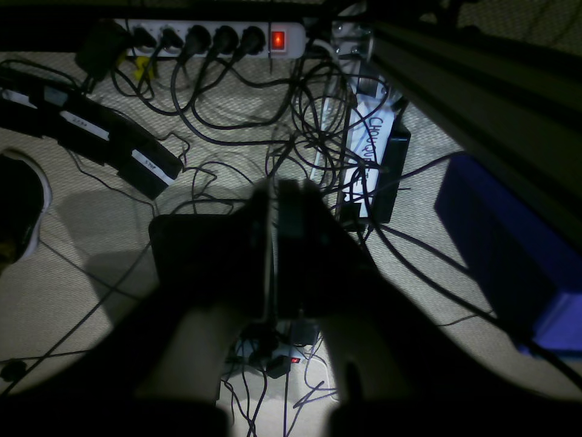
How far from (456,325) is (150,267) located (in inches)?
36.09

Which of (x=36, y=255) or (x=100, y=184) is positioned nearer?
(x=100, y=184)

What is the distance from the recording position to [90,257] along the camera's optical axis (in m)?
0.887

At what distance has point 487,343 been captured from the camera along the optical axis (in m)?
1.032

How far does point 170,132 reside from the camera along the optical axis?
68.2 centimetres

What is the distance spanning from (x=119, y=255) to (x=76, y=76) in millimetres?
456

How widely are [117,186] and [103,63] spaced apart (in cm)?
35.1

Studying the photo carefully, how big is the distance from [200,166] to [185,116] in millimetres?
110

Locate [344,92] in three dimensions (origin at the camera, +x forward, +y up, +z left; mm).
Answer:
(588, 224, -95)

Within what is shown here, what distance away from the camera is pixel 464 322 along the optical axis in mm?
995

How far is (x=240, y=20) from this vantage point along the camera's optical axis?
1.539 feet

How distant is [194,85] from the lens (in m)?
0.625

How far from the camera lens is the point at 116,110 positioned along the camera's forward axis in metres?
0.659

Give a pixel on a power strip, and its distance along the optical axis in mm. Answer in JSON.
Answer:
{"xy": [208, 37], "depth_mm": 474}

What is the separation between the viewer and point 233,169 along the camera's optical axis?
720 mm

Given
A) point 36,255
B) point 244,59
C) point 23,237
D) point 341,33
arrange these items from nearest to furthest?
point 341,33, point 244,59, point 23,237, point 36,255

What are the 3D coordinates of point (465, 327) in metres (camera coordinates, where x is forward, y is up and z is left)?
(1.006, -0.332, -0.532)
